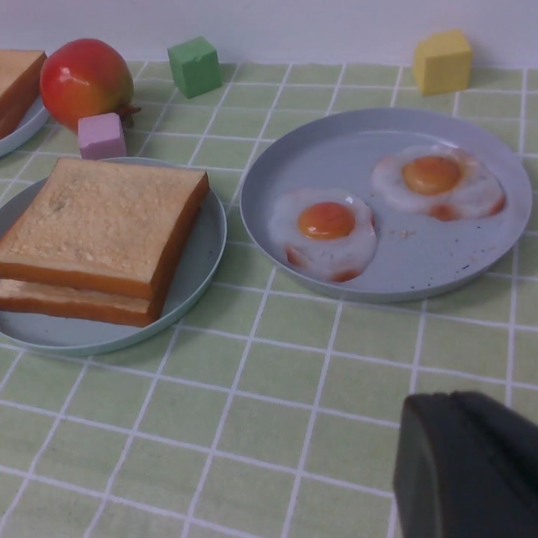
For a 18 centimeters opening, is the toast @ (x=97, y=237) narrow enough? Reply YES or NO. YES.
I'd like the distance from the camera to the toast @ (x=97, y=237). Approximately 17.2 inches.
